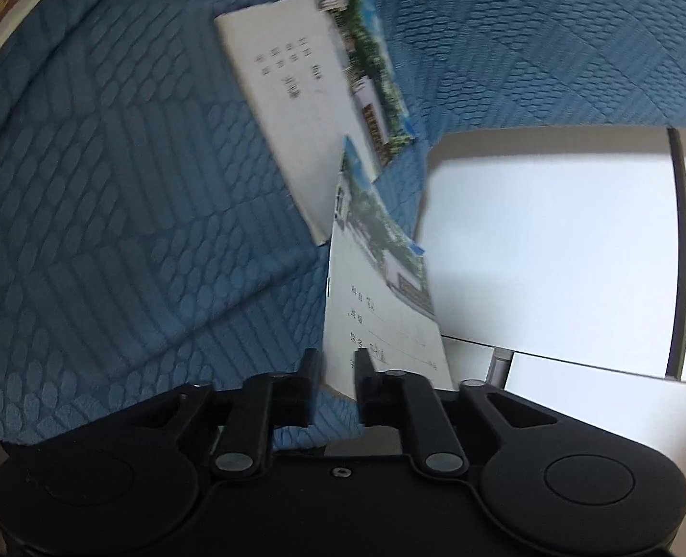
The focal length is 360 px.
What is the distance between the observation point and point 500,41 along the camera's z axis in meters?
0.262

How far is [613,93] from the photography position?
254mm

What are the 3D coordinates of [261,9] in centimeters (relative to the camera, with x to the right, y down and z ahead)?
(-5.0, -16.7, 17.2)

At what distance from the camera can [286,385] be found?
99 mm

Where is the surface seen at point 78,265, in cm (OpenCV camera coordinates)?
(-10.9, -0.5, 11.8)

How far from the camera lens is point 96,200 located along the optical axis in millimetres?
122

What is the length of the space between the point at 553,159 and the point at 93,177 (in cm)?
51.4

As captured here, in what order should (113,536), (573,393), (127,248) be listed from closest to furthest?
(113,536), (127,248), (573,393)

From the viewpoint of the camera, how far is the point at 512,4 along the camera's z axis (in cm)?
21.5

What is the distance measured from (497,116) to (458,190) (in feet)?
0.488

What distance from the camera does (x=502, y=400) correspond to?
85 millimetres

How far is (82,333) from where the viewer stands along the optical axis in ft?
0.399

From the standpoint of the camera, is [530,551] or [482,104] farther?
[482,104]

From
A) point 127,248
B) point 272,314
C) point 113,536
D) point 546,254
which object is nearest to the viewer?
point 113,536

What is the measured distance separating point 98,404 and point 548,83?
444mm

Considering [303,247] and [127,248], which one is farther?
[303,247]

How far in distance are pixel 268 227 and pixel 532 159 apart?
0.411 metres

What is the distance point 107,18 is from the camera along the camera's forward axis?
0.102m

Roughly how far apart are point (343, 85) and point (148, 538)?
11.13 inches

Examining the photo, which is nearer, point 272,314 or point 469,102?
point 272,314

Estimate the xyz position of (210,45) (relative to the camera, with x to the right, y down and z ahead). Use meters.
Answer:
(-0.071, -0.125, 0.152)

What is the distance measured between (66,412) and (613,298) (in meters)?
0.505

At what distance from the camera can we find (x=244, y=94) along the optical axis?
0.582ft
